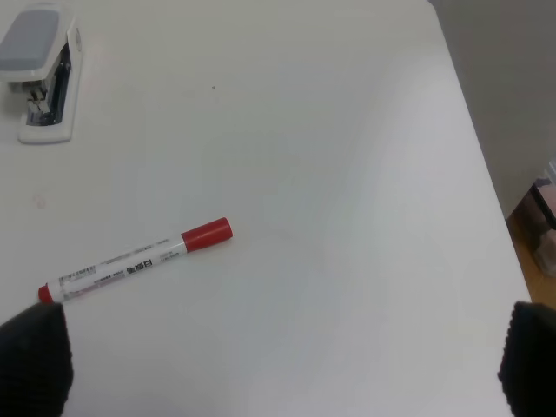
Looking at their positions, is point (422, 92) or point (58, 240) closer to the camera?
point (58, 240)

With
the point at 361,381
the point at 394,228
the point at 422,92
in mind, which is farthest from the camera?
the point at 422,92

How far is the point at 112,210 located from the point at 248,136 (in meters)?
0.139

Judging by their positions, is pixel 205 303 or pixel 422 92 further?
pixel 422 92

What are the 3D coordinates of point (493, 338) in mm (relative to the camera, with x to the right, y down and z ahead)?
(151, 92, 378)

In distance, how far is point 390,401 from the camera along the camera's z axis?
350mm

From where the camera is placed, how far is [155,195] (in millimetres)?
442

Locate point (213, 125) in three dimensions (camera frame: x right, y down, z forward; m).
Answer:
(-0.062, -0.078, 0.494)

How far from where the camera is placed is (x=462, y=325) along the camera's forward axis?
0.384 m

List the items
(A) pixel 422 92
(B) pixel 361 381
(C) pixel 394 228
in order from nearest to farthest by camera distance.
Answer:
(B) pixel 361 381 < (C) pixel 394 228 < (A) pixel 422 92

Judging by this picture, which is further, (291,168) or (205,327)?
(291,168)

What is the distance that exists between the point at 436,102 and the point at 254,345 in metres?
0.309

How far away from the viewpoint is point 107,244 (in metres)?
0.413

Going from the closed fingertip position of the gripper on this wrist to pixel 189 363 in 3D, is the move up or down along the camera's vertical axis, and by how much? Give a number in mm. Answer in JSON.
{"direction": "down", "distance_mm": 75}

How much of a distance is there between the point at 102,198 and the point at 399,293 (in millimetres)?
249

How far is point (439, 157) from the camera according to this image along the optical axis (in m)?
0.483

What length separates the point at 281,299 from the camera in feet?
1.282

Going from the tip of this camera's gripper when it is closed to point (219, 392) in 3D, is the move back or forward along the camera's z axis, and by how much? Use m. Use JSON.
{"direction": "forward", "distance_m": 0.230}

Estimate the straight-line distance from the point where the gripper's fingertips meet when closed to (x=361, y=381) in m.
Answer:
0.258

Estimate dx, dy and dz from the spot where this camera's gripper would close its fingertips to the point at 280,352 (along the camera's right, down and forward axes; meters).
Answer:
(-0.002, 0.069, 0.247)

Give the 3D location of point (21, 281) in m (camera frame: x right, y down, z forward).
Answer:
(-0.190, 0.053, 0.392)

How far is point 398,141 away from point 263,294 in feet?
0.666

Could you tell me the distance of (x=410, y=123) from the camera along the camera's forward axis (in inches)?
20.02

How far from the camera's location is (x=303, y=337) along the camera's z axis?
374 millimetres

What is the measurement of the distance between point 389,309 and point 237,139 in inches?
8.10

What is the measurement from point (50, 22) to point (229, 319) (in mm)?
310

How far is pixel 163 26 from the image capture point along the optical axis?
582mm
